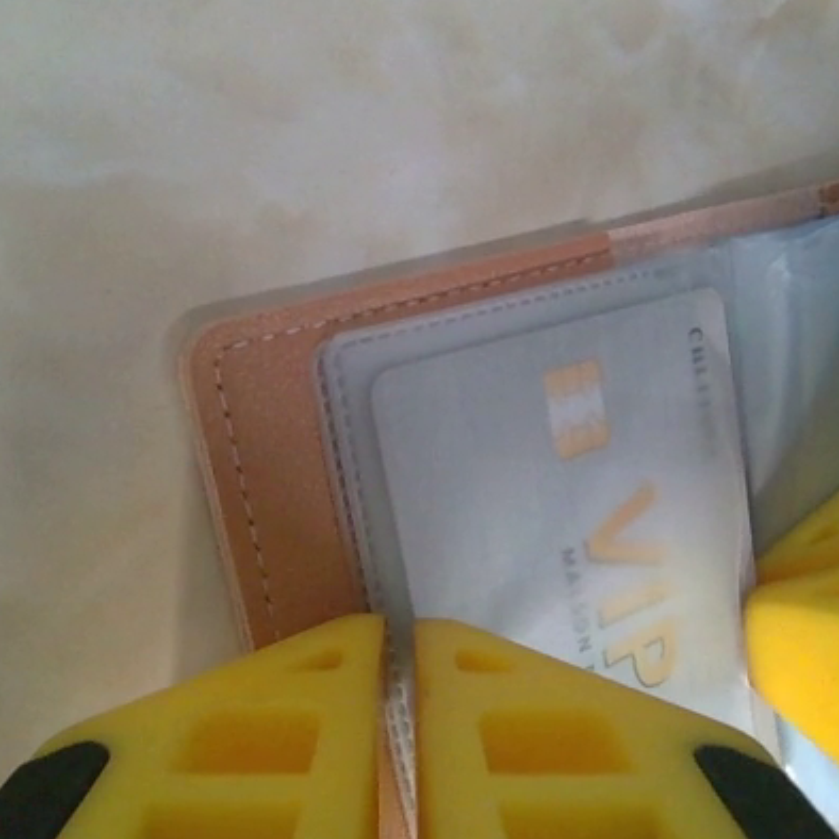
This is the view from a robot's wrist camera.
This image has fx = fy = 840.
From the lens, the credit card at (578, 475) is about 105 mm away.
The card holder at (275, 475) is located 25 mm from the end effector's fingertips.
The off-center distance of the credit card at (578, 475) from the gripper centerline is 22 mm to the right.
